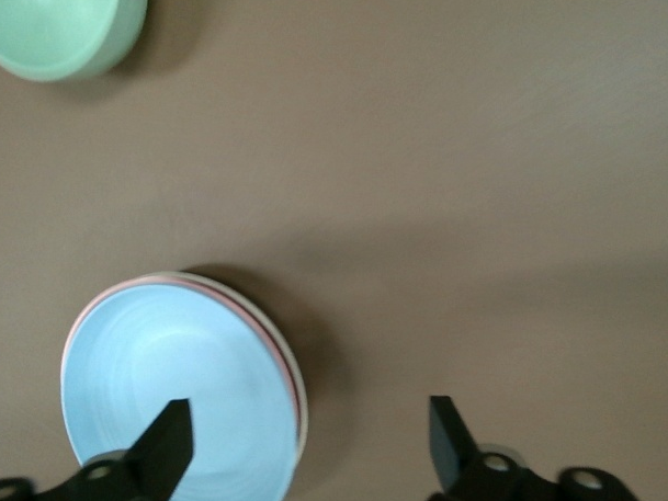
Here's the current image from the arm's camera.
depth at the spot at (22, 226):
37.6cm
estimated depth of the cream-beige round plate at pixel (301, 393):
30.0cm
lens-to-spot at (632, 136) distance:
24.7cm
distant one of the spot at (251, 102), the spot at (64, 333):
the spot at (64, 333)
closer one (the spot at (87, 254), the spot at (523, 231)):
the spot at (523, 231)
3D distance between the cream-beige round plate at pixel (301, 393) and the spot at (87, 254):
22.0cm
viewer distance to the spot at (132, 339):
32.3cm
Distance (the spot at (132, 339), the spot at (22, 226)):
16.1cm
